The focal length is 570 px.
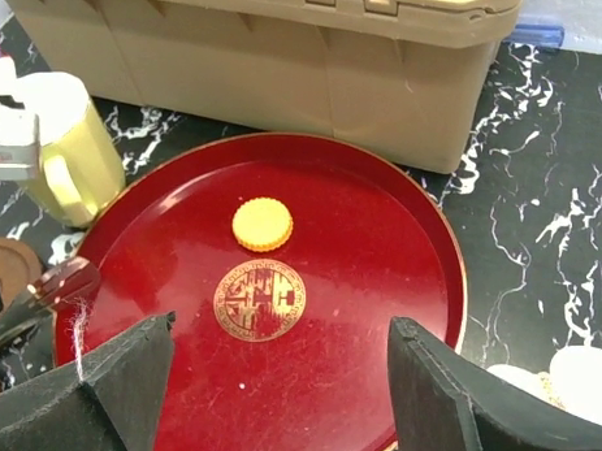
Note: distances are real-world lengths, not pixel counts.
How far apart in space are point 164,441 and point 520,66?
46.1cm

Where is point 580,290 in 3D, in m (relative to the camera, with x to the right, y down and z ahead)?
(0.204, 0.048, 0.406)

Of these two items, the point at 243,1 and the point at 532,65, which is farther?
the point at 532,65

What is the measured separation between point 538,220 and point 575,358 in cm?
22.7

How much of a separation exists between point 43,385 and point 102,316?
0.36 metres

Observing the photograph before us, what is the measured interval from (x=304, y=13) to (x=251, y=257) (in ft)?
0.61

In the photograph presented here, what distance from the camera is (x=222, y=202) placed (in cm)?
48.7

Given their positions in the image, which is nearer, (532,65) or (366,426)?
(366,426)

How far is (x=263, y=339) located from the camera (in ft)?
1.34

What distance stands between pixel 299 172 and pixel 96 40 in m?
0.21

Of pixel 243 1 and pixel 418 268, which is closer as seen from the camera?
pixel 243 1

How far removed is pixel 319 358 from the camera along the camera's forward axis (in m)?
0.39

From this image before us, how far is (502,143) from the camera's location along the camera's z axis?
49.7 cm

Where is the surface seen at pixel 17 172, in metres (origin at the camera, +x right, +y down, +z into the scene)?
(-0.153, -0.029, 0.307)

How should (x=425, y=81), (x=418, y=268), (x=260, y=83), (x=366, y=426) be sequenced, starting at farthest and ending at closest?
(x=260, y=83) → (x=418, y=268) → (x=425, y=81) → (x=366, y=426)

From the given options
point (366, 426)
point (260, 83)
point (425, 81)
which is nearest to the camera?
point (366, 426)

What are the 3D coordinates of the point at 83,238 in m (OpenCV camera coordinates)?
(-0.173, 0.011, 0.449)

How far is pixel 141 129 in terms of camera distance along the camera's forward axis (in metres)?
0.56

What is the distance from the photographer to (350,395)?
1.233 feet

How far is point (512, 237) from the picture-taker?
439 mm

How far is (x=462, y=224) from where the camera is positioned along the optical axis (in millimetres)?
451

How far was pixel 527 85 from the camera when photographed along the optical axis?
534 millimetres

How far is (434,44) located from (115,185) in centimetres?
27.2
